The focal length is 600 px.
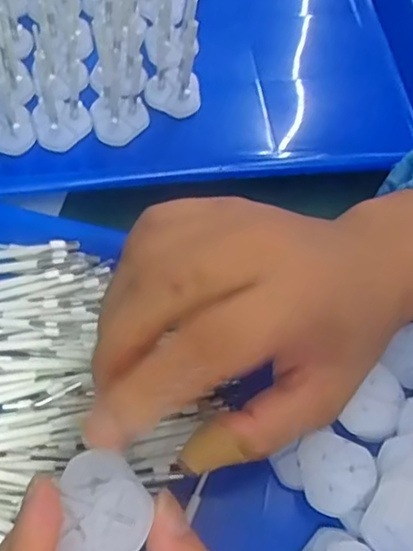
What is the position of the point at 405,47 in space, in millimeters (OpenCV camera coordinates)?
(146, -168, 446)

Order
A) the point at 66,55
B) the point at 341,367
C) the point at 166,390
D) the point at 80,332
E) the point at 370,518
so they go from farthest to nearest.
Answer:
the point at 66,55, the point at 80,332, the point at 370,518, the point at 341,367, the point at 166,390

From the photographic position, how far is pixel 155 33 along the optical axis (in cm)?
41.9

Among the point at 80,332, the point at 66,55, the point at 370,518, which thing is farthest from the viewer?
the point at 66,55

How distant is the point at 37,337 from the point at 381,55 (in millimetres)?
320

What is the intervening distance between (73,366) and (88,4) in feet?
0.888

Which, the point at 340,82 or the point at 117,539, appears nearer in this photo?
the point at 117,539

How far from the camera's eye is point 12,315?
1.046 ft

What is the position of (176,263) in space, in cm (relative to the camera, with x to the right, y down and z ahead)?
(-1.1, -0.4, 21.5)

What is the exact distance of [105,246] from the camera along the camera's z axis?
1.081ft

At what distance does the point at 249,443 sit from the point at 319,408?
0.033 m

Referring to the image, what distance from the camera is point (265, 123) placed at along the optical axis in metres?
0.408

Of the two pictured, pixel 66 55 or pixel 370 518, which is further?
pixel 66 55

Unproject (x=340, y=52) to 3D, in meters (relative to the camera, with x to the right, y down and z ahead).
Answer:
(0.098, -0.165, 0.444)

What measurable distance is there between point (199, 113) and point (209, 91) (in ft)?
0.072

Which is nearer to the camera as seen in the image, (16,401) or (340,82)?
(16,401)

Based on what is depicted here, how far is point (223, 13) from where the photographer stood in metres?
0.445

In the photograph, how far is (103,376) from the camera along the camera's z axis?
8.48 inches

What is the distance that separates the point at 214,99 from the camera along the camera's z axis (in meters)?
0.412

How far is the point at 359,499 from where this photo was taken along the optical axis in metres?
0.293

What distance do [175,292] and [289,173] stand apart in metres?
0.179

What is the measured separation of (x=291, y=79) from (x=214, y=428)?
29.0 centimetres

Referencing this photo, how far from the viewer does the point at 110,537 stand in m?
0.197
